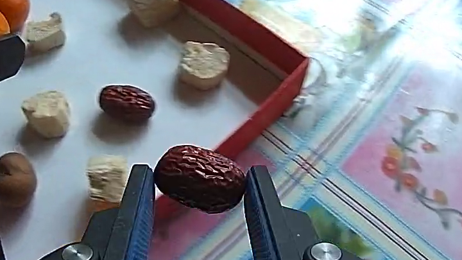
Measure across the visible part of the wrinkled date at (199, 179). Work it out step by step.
True size ≈ 1.9 cm
Edge pixels: (191, 208), (208, 149)
Size in pixels = √((208 - 191)² + (208 - 149)²) = 61 px
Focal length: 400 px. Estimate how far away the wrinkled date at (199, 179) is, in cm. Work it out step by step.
Distance from the camera = focal length · true size / size in pixels = 400 · 1.9 / 61 = 12.5 cm
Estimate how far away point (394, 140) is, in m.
0.200
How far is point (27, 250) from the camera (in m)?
0.164
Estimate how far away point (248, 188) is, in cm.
11.2
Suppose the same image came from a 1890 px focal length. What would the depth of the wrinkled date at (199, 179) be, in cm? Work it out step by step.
Distance from the camera = focal length · true size / size in pixels = 1890 · 1.9 / 61 = 58.9 cm
